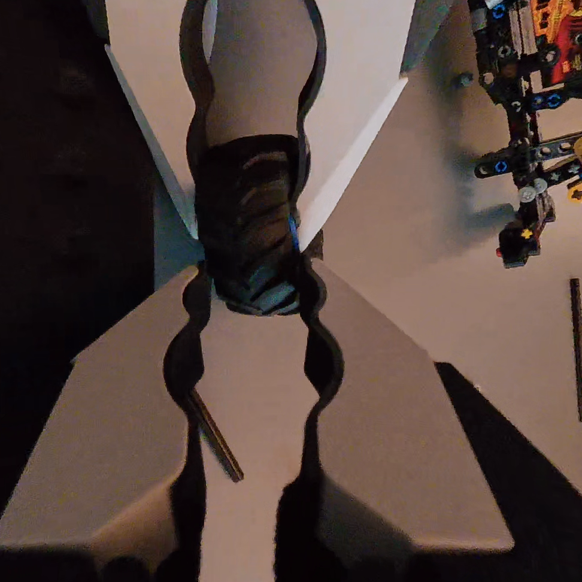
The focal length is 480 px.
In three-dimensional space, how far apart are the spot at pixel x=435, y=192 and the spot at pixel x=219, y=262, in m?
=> 0.152 m
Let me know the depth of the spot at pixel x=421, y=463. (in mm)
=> 74 mm
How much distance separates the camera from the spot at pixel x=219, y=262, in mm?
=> 141 mm
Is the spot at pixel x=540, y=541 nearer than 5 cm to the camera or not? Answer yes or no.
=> No
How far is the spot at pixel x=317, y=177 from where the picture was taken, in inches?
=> 5.4 in
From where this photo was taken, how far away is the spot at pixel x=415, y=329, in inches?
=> 9.4 in
